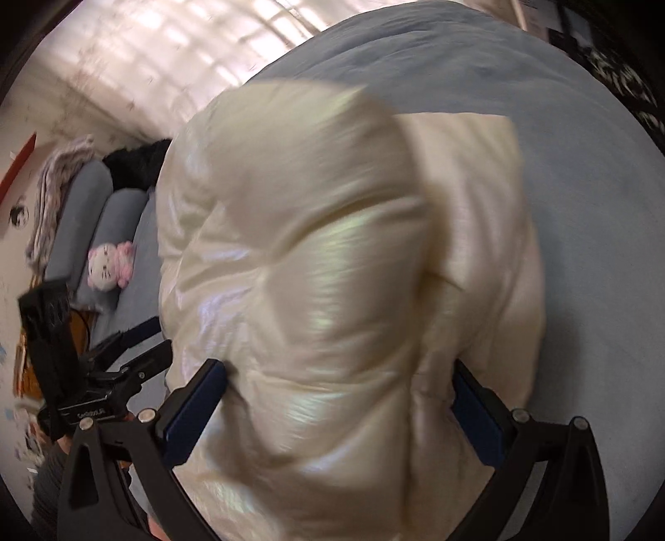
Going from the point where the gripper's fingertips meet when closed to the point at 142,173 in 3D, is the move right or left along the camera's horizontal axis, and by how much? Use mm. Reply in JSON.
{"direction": "left", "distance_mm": 913}

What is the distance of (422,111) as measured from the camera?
237 mm

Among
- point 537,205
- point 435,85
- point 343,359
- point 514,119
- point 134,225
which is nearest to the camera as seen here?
point 343,359

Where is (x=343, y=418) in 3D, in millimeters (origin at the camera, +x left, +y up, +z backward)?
(-3, -43, -77)

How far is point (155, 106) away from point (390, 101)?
4.204ft

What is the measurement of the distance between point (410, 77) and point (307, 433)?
0.421m

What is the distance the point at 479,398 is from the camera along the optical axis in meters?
0.075

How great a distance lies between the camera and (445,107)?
0.726 feet

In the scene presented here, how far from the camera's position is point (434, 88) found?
0.238 meters

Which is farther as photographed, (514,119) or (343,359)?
(514,119)

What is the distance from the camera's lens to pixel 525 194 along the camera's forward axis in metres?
0.154

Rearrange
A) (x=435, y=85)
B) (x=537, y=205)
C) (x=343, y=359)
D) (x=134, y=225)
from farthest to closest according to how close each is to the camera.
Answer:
(x=134, y=225) → (x=435, y=85) → (x=537, y=205) → (x=343, y=359)

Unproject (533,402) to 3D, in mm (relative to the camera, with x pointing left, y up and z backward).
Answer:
(-128, -74, -115)

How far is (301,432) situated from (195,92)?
1357 millimetres

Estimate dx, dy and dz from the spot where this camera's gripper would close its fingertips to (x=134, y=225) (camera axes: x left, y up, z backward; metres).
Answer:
(0.853, 0.299, -0.697)

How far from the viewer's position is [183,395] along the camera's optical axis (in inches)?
3.03

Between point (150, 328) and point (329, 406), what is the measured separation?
257mm

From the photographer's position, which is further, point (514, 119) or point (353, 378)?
point (514, 119)

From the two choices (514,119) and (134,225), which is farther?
(134,225)

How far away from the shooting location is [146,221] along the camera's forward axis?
2.427 ft

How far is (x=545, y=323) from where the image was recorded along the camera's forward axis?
0.412 feet

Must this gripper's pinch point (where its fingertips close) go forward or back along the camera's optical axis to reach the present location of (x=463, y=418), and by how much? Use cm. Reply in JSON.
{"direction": "back", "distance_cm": 4.7}

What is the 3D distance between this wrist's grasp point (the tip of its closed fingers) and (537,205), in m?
0.189

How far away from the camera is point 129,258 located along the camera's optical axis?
69.0 centimetres

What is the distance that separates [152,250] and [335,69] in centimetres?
65.3

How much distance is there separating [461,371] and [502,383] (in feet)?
0.145

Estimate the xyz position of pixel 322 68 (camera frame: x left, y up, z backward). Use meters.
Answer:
(0.024, 0.487, -0.414)
